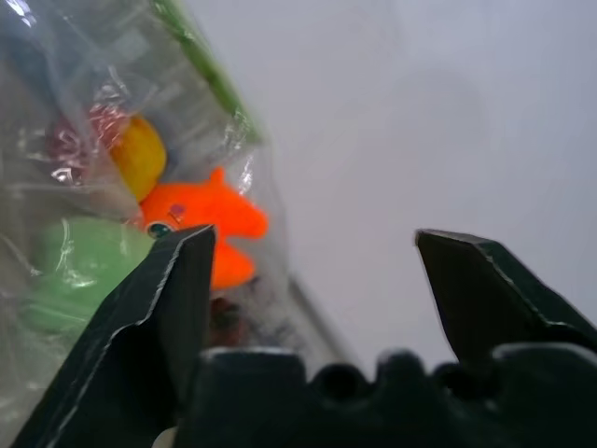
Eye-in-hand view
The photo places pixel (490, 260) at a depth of 7.2 centimeters.
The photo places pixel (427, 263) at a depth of 10.2 centimeters.
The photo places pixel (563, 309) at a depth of 6.2 centimeters.
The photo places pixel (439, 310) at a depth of 9.7 centimeters.
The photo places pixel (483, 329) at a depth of 7.4 centimeters.
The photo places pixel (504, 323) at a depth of 6.8 centimeters.
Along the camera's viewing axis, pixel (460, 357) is 8.5 centimeters out.
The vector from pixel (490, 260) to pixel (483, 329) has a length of 1.5 centimeters.
